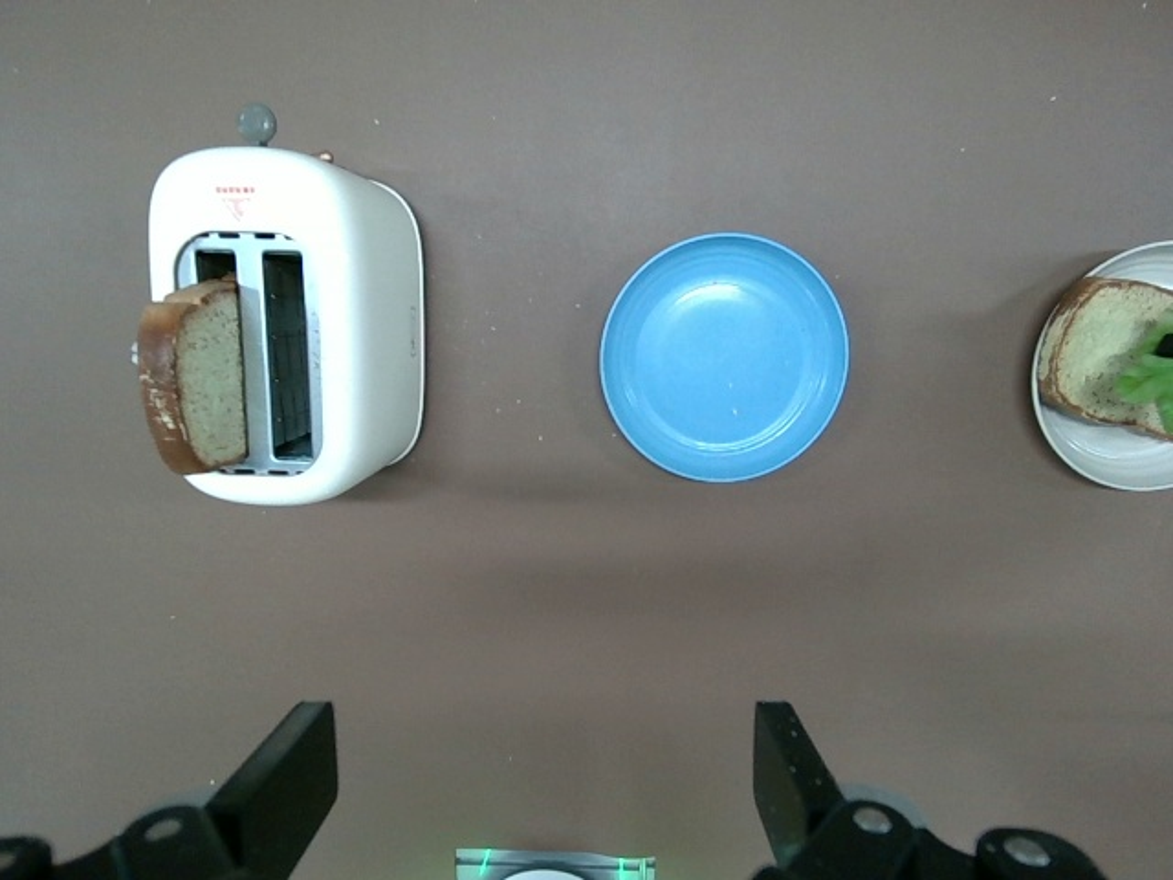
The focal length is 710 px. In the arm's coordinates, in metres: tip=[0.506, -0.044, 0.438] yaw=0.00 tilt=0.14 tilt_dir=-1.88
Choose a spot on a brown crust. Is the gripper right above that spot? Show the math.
Brown crust: pixel (160, 321)
Going straight down, the gripper lands at: (602, 402)
Error right in the picture ≈ -0.225 m
Error up in the picture ≈ 0.085 m
Picture right, in the arm's axes = (cos(yaw), sin(yaw)) = (cos(0.00), sin(0.00)) = (1.000, 0.000)
Picture up, in the arm's axes = (-sin(yaw), cos(yaw)) = (0.000, 1.000)
Move = error right · picture right + error up · picture up = -0.225 · (1.000, 0.000) + 0.085 · (0.000, 1.000) = (-0.225, 0.085) m
Goal = tip + move = (0.506, -0.044) + (-0.225, 0.085) = (0.281, 0.041) m
Length of the move = √((-0.225)² + 0.085²) = 0.241 m
Lined up (within 0.02 m)? 0.241 ≥ 0.02, so no
